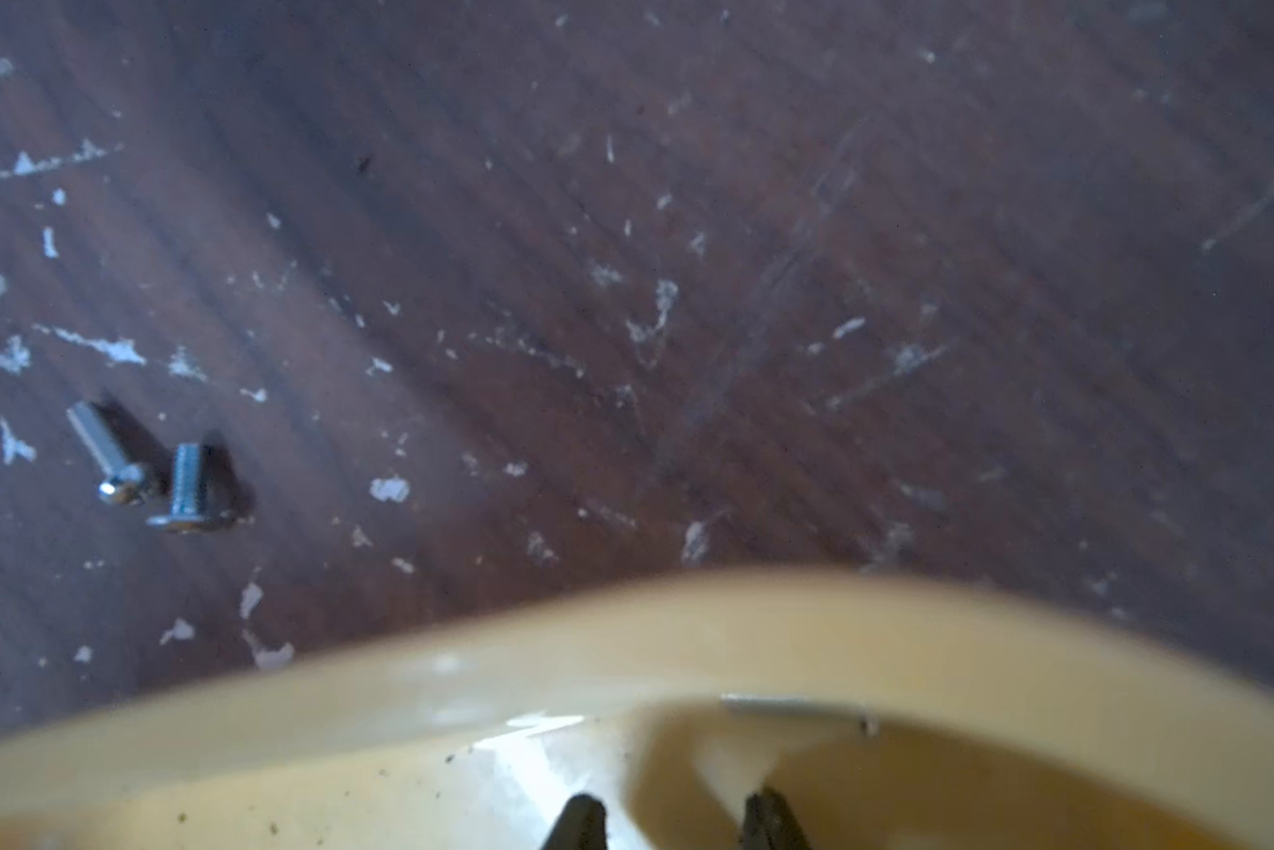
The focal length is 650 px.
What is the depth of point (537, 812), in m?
0.106
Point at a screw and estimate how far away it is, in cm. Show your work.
Location: (126, 484)
Endpoints: (96, 407), (134, 502)
Size in pixels = sqrt((134 - 96)^2 + (502 - 407)^2) = 102 px
True size ≈ 1.9 cm
Distance = focal length * true size / size in pixels = 650 * 1.9 / 102 = 12.1 cm
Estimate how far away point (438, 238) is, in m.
0.107
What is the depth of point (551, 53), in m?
0.099
